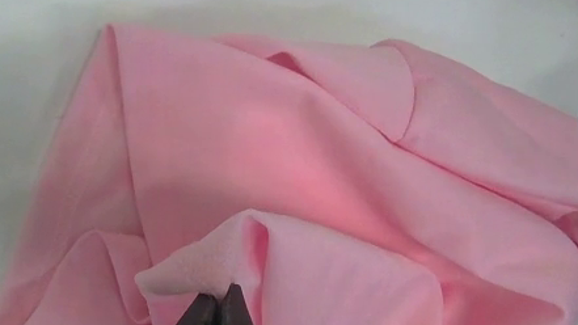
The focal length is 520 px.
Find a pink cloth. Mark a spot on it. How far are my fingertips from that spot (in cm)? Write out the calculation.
Where the fingertips would meet: at (220, 294), depth ≈ 14.9 cm
Pink cloth: at (393, 205), depth ≈ 22.1 cm
Forward = object depth − fingertip depth = 22.1 − 14.9 = 7.2 cm
Right of the fingertips ≈ 7.1 cm
Down from the fingertips ≈ -3.0 cm
Total distance = √(forward² + right² + down²) = √(7.2² + 7.1² + (-3.0)²) = 10.5 cm
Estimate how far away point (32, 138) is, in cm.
18.9
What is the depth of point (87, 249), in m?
0.20
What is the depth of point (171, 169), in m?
0.21
